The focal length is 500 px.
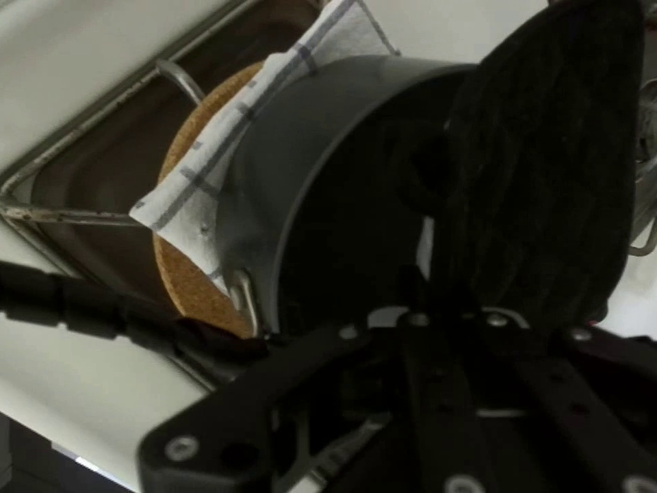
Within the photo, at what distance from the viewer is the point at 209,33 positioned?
0.272m

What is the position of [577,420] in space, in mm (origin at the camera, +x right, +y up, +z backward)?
(42, -29, -84)

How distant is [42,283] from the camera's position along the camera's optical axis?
0.129 meters

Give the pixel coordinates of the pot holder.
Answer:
(545, 172)

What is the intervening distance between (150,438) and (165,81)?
22.6 centimetres

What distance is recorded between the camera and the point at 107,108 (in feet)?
0.847

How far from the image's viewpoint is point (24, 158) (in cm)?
24.6

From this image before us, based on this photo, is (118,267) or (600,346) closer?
(600,346)

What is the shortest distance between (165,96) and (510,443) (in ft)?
0.812

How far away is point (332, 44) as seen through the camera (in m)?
0.235

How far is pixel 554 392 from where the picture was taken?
0.092 m

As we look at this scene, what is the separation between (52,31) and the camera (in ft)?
0.773

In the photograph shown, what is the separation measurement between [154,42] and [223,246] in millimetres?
116

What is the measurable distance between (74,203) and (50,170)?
21mm

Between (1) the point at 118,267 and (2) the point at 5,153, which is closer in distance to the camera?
(2) the point at 5,153

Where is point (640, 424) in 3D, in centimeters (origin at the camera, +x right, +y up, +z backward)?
(6.6, -3.8, -10.6)

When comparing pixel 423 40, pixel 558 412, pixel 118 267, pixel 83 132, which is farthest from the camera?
pixel 423 40

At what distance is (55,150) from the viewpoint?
0.829 feet
